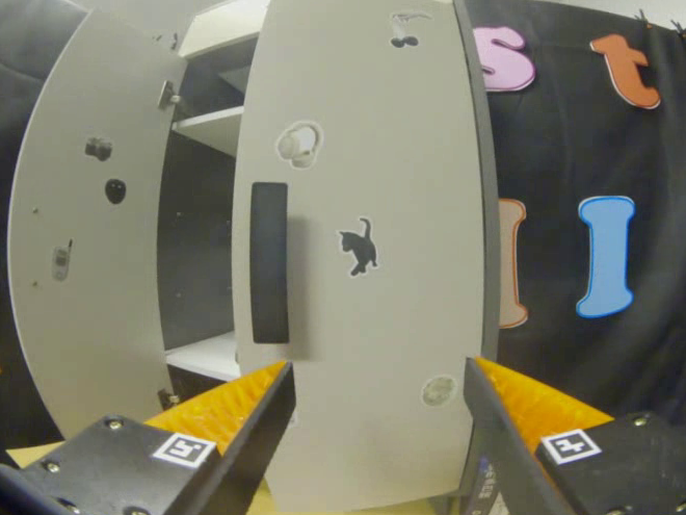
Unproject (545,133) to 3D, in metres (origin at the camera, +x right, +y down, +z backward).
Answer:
(0.461, -0.316, -0.608)

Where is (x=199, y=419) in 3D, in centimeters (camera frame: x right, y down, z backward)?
(-5.1, 6.5, -9.6)

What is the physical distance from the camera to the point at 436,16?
31.4 cm

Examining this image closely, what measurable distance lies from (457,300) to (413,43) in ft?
1.114

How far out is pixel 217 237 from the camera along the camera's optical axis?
0.673 m

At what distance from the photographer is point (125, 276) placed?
0.428 meters

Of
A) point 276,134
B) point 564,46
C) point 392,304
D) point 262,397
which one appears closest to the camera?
point 262,397

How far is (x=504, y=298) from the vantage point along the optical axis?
0.673 metres

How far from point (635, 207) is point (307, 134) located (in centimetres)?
76.9

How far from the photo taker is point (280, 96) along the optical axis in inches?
10.83

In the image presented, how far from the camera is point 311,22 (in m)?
0.273

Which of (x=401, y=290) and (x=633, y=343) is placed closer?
(x=401, y=290)

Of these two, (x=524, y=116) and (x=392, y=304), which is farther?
(x=524, y=116)

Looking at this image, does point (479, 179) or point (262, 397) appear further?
point (479, 179)

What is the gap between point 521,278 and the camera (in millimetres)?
658

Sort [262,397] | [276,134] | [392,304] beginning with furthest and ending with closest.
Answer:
[392,304], [276,134], [262,397]

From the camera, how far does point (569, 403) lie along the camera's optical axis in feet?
0.290

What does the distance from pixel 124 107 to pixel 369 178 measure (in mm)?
416

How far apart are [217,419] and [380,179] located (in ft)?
0.882

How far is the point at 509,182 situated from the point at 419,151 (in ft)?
1.461

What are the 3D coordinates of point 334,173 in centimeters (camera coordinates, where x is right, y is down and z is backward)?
(-0.9, -8.7, -29.5)

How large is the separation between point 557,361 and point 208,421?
0.811 meters

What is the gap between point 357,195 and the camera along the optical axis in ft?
0.989
